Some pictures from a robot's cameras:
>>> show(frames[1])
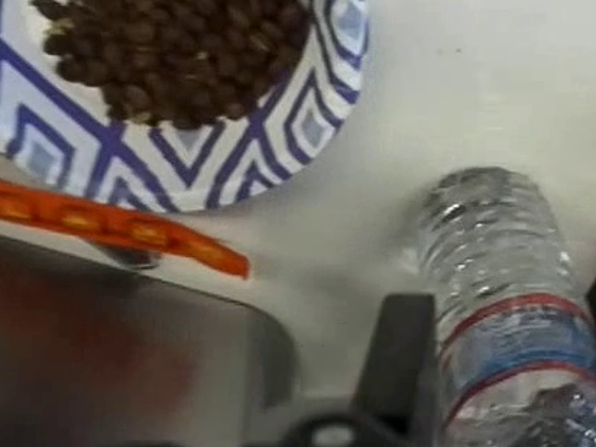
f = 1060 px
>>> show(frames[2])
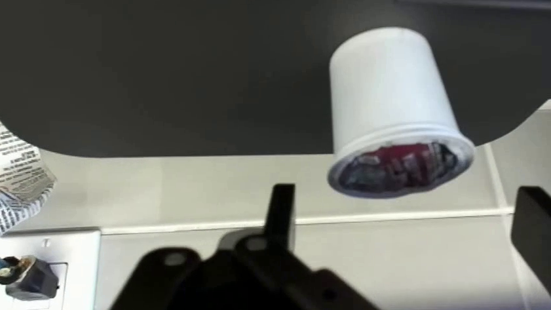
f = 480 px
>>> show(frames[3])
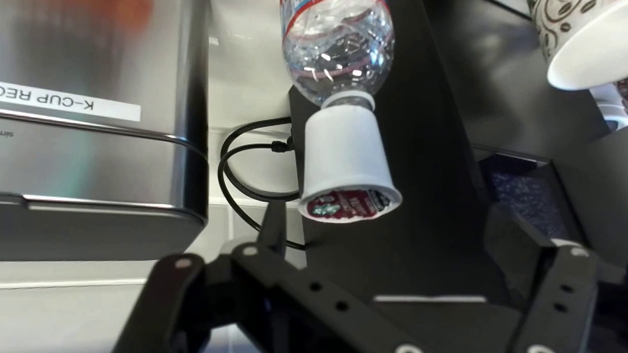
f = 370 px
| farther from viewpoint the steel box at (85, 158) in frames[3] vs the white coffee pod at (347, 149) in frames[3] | The steel box |
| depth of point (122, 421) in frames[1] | 428 mm |
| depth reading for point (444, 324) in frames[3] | 87 mm |
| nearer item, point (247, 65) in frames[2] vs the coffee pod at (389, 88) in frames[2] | The coffee pod at (389, 88) in frames[2] |
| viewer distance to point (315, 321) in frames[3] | 81 mm |
